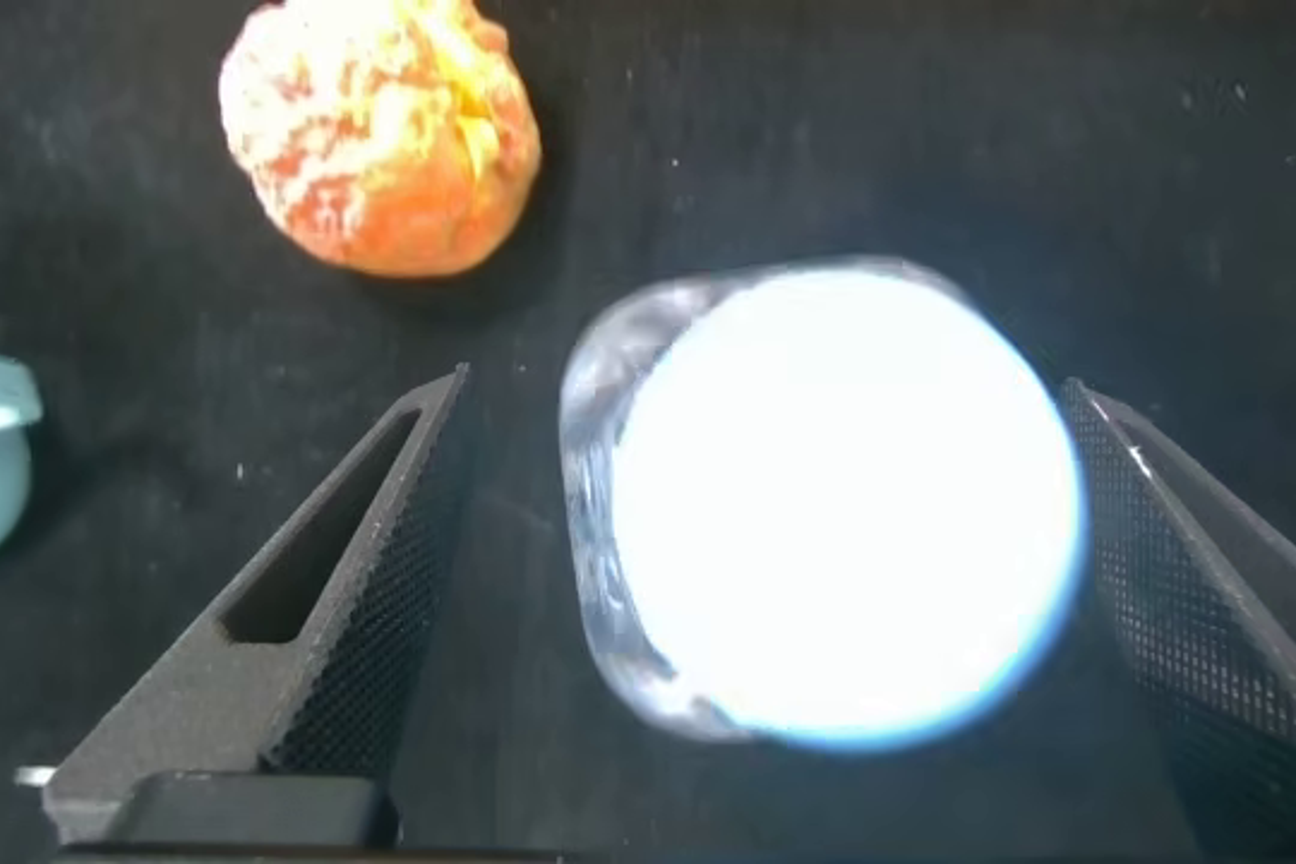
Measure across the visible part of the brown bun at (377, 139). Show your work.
Physical size ≈ 7.5 cm
Endpoints: (226, 139), (538, 139)
Size in pixels = 538 - 226 = 312 px
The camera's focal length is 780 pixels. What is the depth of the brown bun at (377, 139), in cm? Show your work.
Distance = focal length × physical size / size in pixels = 780 × 7.5 / 312 = 18.8 cm
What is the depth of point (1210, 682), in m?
0.085
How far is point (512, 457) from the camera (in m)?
0.223
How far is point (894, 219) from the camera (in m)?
0.219
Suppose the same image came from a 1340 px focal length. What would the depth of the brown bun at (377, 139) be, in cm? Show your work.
Distance = focal length × physical size / size in pixels = 1340 × 7.5 / 312 = 32.2 cm
